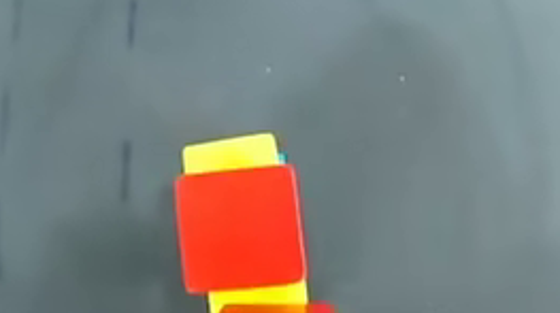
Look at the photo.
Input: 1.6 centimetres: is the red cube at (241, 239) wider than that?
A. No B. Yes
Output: B. Yes
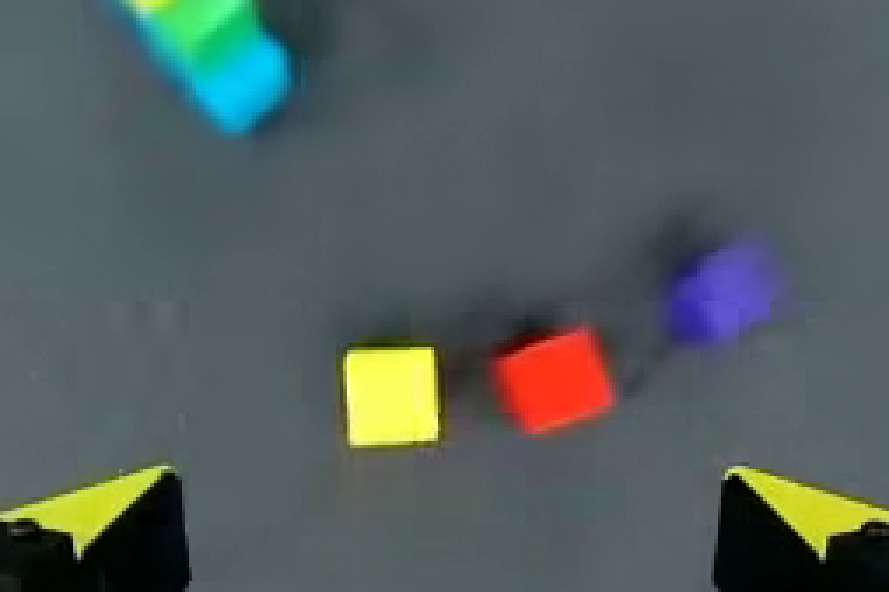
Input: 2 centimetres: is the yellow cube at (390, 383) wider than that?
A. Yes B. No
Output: A. Yes
